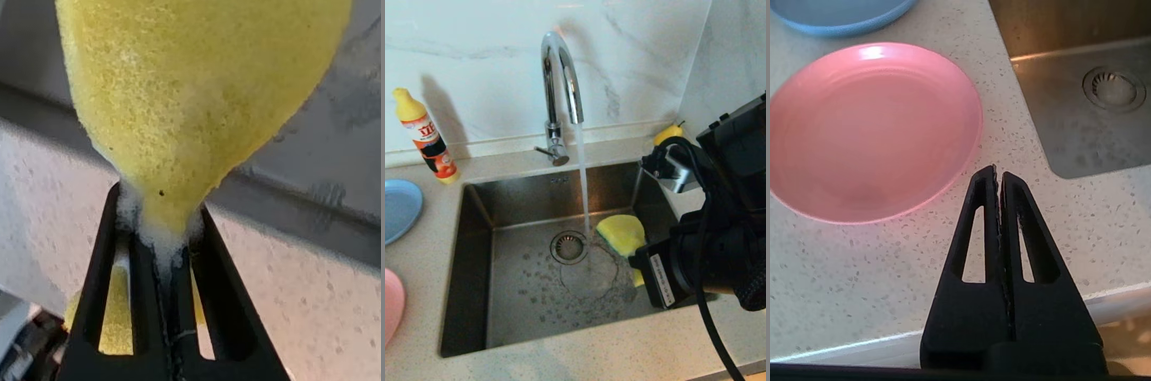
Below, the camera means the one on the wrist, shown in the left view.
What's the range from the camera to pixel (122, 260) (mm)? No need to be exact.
110 mm
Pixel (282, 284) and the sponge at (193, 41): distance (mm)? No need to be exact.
239 mm
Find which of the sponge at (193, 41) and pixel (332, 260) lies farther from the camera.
pixel (332, 260)
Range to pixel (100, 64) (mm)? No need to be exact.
98 mm
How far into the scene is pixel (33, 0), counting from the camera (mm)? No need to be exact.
539 mm
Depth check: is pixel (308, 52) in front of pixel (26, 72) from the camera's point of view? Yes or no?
yes
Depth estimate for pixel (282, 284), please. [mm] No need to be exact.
317 mm
